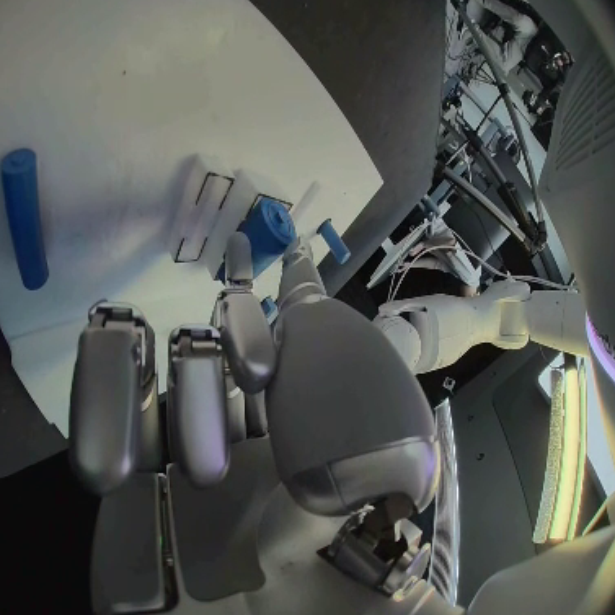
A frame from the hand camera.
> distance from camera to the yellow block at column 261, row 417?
not visible
> Is a blue block in the frame?
yes
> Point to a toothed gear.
can't see any toothed gear
